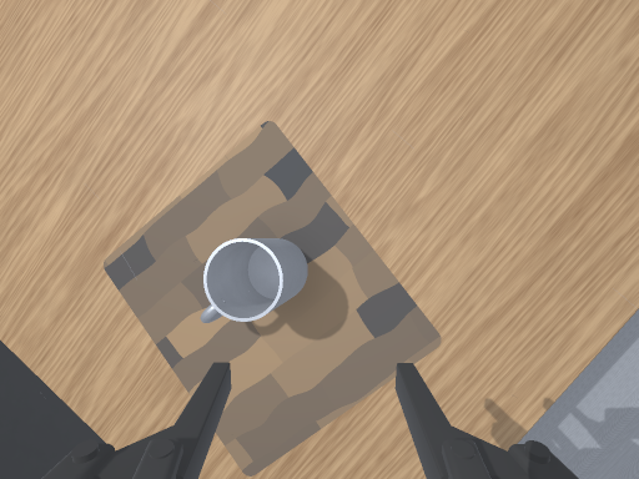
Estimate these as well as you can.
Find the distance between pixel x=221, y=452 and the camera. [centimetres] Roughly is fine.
Maybe 44 cm.
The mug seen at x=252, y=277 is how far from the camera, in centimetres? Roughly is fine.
Roughly 43 cm.
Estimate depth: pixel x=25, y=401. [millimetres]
That's 1325 mm.
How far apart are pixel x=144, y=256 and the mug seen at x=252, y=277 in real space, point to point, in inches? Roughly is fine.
About 6 in apart.
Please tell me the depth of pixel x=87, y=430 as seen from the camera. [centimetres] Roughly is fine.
Roughly 128 cm.
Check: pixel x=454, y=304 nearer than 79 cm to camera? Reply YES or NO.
YES.
